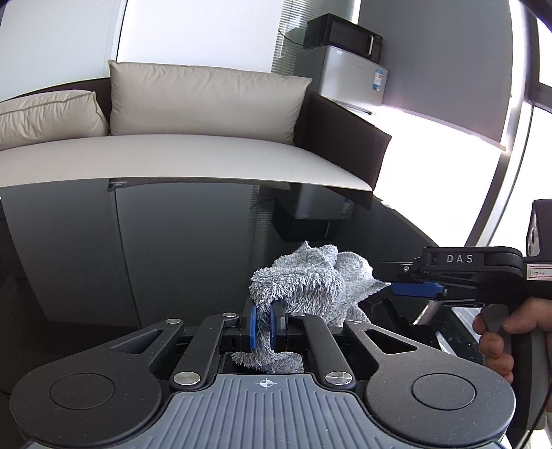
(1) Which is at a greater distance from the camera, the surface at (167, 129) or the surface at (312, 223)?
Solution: surface at (167, 129)
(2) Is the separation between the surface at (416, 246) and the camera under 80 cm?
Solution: yes
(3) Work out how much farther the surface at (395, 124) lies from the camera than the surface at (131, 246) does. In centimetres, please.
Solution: 107.6
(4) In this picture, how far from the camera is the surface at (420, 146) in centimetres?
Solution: 119.5
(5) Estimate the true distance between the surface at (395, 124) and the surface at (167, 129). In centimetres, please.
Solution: 132.0
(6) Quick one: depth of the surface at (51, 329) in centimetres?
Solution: 15.8
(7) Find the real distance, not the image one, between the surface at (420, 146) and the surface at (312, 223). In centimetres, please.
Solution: 125.2
